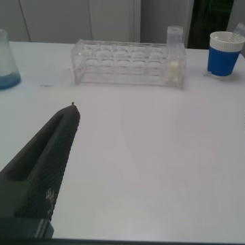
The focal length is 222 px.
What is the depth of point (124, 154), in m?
0.331
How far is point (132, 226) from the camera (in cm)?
24.9
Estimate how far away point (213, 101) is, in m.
0.448
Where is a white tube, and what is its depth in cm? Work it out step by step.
Position in the image: (174, 58)
Edges: (172, 82), (175, 26)
Span in the image = √((175 - 172)² + (82 - 26)²) = 56 px
True span ≈ 11.2 cm
Depth = focal length · true span / span in the image = 222 · 11.2 / 56 = 44.4 cm
